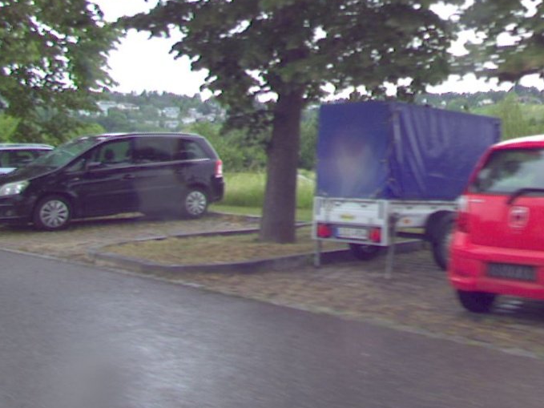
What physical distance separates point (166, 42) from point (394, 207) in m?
3.42

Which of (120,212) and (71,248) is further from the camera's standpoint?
(120,212)

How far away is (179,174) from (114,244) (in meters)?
3.29

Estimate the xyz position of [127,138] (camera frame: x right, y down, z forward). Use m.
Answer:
(-2.55, -1.19, 15.37)

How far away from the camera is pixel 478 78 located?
732cm

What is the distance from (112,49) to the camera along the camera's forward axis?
71.9 ft

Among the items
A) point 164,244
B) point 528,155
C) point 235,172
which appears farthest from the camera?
point 235,172

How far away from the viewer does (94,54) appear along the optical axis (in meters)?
21.5

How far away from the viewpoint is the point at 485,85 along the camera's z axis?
7418 millimetres

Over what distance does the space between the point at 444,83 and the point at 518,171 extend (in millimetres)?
1677

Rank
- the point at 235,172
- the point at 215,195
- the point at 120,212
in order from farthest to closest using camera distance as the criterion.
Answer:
the point at 235,172, the point at 215,195, the point at 120,212

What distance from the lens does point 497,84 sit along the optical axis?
23.9ft

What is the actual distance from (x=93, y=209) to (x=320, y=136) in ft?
21.2

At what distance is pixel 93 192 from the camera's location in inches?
574

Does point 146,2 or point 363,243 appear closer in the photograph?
point 363,243

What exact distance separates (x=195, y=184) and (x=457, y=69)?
908cm

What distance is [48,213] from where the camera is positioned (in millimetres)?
14206

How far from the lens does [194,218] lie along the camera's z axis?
625 inches

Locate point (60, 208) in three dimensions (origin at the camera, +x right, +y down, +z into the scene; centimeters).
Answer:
(-340, 3, 1430)

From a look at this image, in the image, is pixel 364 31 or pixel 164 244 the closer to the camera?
pixel 364 31

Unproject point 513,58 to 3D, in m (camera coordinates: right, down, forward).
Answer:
(2.29, -1.33, 7.31)

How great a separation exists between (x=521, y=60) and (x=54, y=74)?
1910 centimetres

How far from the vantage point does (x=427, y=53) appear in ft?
26.1
